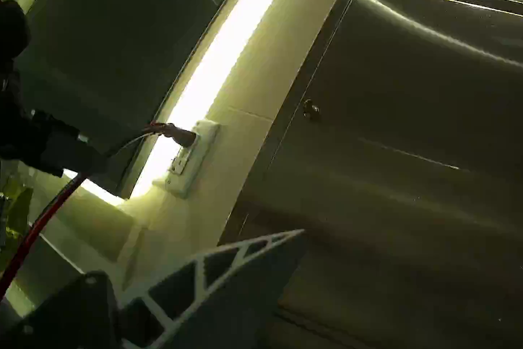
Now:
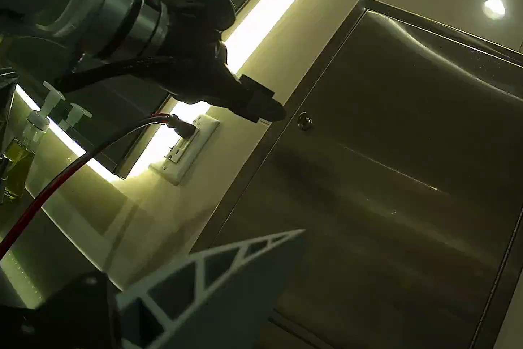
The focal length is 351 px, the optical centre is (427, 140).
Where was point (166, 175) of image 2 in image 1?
[171, 189]
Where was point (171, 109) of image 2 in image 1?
[167, 117]
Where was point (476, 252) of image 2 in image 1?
[517, 226]
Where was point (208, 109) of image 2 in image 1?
[207, 112]
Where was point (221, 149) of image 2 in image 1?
[226, 154]
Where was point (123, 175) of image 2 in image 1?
[126, 196]
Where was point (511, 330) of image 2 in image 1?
out of view
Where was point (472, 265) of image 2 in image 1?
[515, 241]
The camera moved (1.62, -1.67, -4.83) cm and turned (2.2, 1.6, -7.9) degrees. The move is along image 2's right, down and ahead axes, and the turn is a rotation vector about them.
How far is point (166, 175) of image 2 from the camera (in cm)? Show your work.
Same point in image 1: (171, 189)
Lens distortion: too large to triangulate
Depth by eye ~ 51.7 cm
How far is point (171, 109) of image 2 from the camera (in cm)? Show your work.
Same point in image 1: (167, 117)
Lens distortion: too large to triangulate
Depth by eye ~ 53.2 cm
